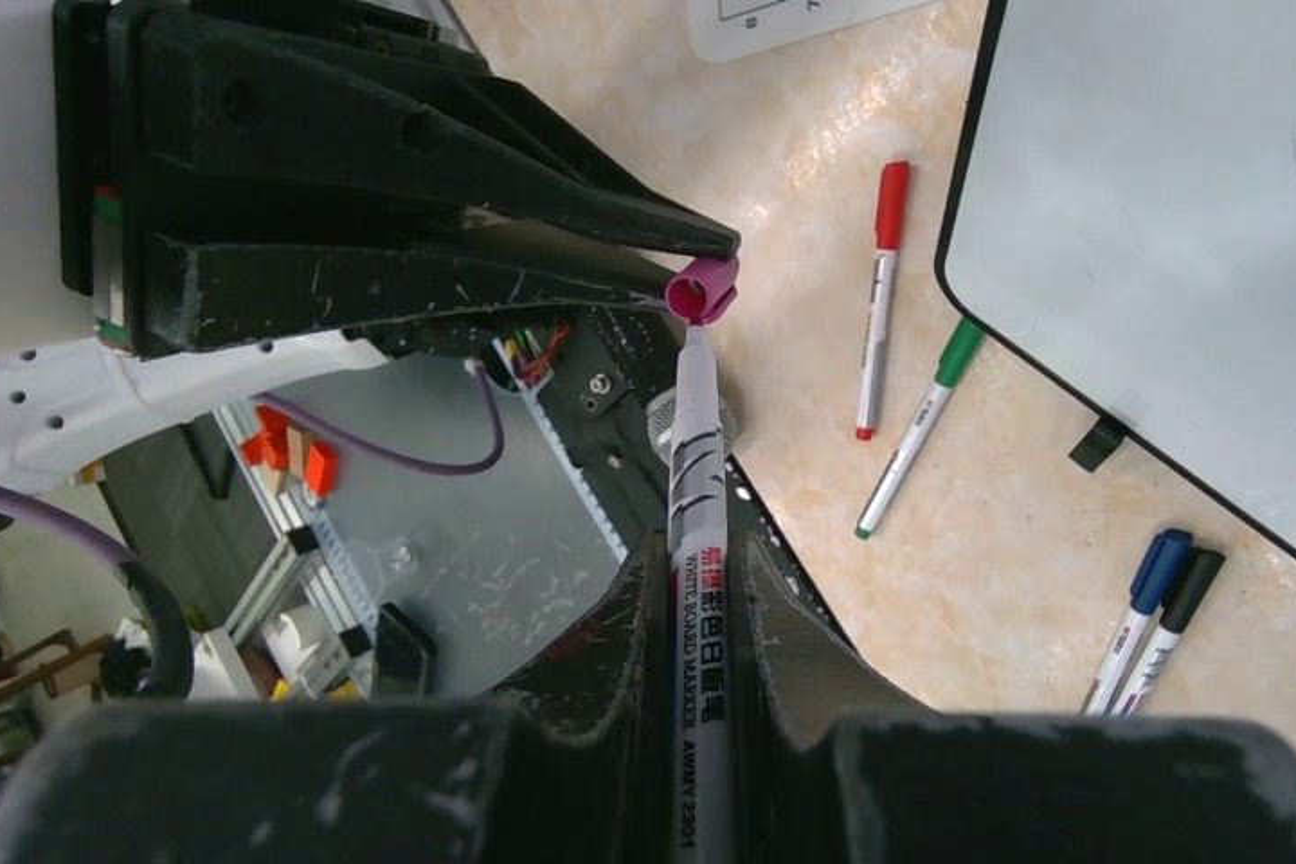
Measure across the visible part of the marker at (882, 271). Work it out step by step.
Real size ≈ 14.0 cm
Endpoints: (861, 440), (896, 161)
Size in the image = √((896 − 861)² + (440 − 161)²) = 281 px
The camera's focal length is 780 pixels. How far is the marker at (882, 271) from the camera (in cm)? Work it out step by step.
Distance = focal length × real size ÷ size in the image = 780 × 14.0 ÷ 281 = 38.9 cm
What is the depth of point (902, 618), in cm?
43.7
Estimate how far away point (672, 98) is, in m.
0.445
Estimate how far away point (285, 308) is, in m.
0.151
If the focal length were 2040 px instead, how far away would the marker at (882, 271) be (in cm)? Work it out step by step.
Distance = focal length × real size ÷ size in the image = 2040 × 14.0 ÷ 281 = 101.6 cm
